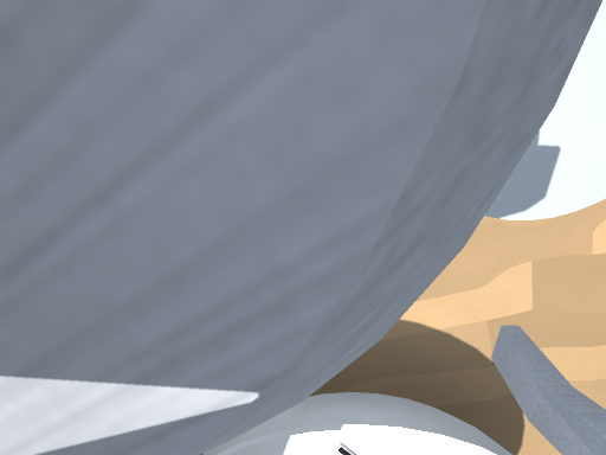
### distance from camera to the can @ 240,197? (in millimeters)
7 millimetres

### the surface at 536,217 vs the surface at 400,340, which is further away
the surface at 400,340

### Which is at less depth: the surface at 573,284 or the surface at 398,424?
the surface at 398,424

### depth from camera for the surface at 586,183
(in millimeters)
138 millimetres

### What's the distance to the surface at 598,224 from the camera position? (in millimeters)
149 millimetres

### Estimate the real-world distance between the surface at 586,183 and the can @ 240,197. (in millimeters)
169 millimetres

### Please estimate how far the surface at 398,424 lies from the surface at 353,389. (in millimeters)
63 millimetres

